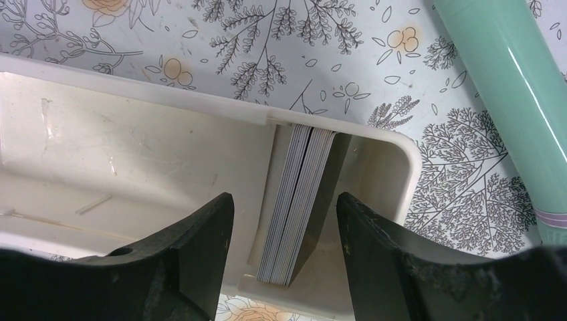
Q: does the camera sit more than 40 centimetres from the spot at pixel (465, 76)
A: no
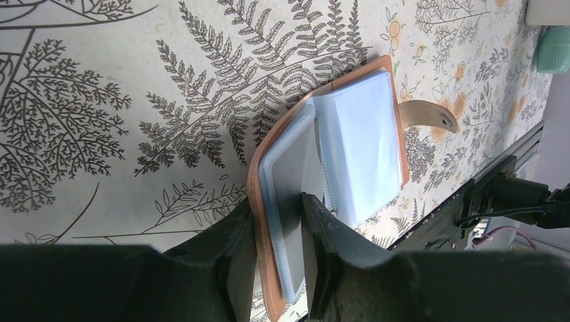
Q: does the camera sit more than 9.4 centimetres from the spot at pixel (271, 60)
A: yes
